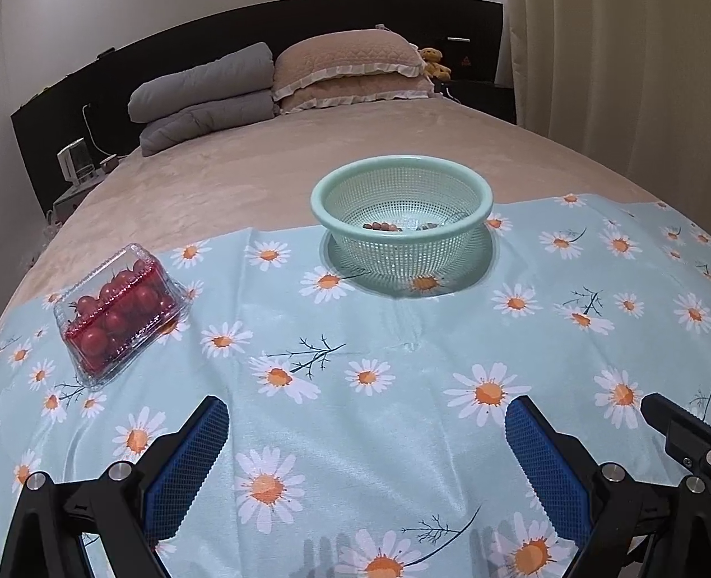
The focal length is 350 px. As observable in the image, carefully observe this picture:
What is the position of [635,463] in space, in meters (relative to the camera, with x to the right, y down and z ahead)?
(0.224, 0.138, 0.181)

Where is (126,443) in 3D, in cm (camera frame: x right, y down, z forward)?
(-20.2, 13.1, 23.1)

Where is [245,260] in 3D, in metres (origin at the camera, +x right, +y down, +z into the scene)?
(-0.137, -0.036, 0.413)

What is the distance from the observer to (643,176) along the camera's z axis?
898 millimetres

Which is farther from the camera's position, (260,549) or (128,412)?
(128,412)

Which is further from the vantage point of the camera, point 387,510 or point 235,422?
point 235,422

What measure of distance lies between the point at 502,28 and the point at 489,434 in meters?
2.234

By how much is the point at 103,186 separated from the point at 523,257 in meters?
1.249

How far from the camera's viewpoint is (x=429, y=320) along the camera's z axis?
1.072ft

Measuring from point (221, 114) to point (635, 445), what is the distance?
1.515m

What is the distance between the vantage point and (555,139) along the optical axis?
1336mm

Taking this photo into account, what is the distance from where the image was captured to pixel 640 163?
0.893 m

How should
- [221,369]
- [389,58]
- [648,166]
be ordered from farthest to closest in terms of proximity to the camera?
[389,58] → [648,166] → [221,369]

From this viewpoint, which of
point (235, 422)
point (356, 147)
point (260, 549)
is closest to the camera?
point (260, 549)

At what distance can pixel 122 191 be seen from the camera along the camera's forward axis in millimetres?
823

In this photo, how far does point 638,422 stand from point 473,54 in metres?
2.056

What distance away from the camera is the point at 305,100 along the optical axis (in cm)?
130.5

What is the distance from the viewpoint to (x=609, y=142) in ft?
3.369

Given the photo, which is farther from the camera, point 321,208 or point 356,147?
point 356,147

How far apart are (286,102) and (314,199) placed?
1.175m

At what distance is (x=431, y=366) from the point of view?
11.18 inches

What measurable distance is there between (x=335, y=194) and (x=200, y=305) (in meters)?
0.215

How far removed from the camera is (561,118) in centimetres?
125.0
